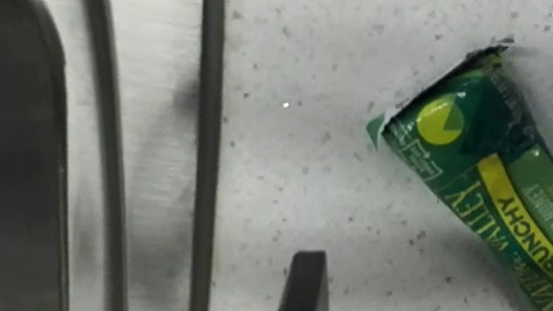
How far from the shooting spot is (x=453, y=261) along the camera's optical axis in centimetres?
24.5

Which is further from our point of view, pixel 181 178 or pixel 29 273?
pixel 29 273

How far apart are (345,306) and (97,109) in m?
0.111

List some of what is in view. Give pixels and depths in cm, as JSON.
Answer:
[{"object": "sink", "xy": [155, 111], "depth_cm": 23.1}, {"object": "green snack-bar wrapper", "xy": [504, 194], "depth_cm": 20.8}]

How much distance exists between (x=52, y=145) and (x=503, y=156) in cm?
25.4

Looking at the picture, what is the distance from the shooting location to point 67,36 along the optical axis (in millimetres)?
231

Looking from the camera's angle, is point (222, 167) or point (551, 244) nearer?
point (551, 244)

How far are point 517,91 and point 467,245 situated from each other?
0.213ft

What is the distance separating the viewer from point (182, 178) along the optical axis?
0.239m

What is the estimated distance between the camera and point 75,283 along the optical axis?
0.262 metres

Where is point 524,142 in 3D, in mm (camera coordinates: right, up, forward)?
(76, 4, 202)

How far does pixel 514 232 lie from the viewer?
0.210m

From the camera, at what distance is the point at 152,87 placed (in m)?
0.228

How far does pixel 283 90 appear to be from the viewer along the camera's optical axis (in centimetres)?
22.8

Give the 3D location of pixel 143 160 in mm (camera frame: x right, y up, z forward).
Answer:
(-43, -2, 237)

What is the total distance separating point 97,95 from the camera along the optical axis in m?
0.234

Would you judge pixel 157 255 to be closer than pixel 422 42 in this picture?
No

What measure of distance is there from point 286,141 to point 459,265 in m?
0.079
